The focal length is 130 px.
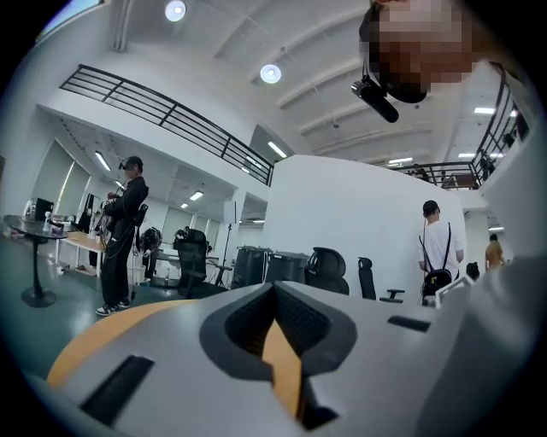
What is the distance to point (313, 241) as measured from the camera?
249.1 cm

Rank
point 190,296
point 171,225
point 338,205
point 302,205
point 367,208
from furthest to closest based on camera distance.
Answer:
point 171,225 > point 302,205 > point 338,205 > point 367,208 > point 190,296

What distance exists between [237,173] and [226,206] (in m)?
1.107

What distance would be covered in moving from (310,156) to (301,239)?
2.211 m

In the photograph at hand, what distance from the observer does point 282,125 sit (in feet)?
14.952

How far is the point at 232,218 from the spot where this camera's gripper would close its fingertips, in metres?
2.199

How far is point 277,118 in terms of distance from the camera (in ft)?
14.237

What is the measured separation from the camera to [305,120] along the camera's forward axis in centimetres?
481.4

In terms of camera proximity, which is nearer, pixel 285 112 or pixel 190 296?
pixel 190 296

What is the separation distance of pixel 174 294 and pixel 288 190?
3.277 meters

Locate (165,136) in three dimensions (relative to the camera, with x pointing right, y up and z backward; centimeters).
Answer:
(-198.6, 152.9, -171.9)

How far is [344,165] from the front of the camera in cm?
250.6

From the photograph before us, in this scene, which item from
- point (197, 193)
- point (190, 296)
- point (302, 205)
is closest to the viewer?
point (190, 296)

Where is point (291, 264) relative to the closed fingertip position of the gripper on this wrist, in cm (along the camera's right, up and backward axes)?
(24.7, -57.0, -159.4)

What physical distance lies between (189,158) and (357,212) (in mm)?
3328

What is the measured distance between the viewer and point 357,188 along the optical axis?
2220 mm

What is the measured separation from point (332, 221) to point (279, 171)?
229.1cm

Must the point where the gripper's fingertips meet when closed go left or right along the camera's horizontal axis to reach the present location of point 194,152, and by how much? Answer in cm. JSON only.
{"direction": "left", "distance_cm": 157.4}

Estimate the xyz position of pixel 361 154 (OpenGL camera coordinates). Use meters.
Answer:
(5.048, 3.653, -6.072)

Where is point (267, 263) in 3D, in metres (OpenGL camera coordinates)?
(-0.117, -0.848, -2.375)

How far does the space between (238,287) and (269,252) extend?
873 millimetres

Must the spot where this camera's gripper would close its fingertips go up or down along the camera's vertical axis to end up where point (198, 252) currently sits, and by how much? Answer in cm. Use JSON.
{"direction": "down", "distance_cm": 38.8}

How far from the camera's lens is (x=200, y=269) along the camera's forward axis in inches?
58.76

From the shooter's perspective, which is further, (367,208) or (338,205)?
(338,205)

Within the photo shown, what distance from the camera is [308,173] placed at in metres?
3.056

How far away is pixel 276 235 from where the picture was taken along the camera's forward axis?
312.1 centimetres

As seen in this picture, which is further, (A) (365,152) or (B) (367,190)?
(A) (365,152)
